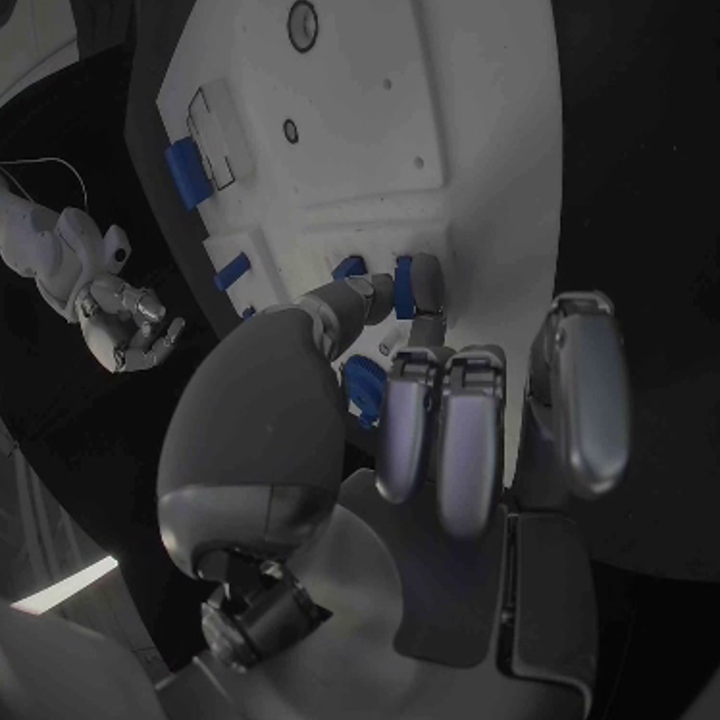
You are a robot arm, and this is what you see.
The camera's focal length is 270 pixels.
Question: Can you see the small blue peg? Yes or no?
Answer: Yes.

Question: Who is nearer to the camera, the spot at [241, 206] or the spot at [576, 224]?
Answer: The spot at [576, 224] is in front.

